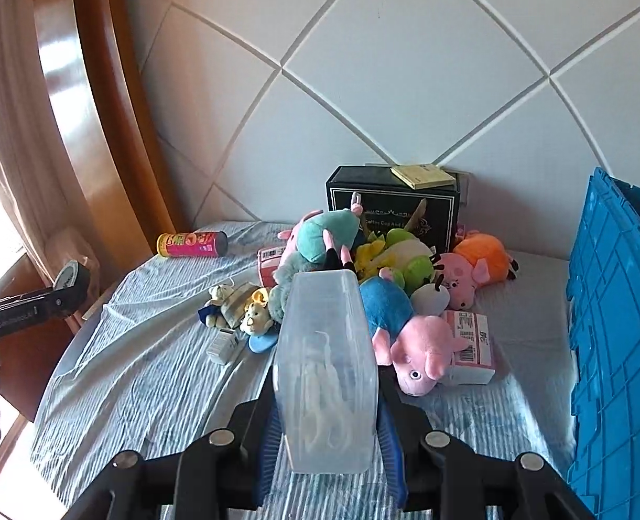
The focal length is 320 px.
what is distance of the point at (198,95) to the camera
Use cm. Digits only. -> 77.8
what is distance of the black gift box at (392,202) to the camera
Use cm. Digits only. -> 64.5
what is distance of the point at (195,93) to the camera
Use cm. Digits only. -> 77.7
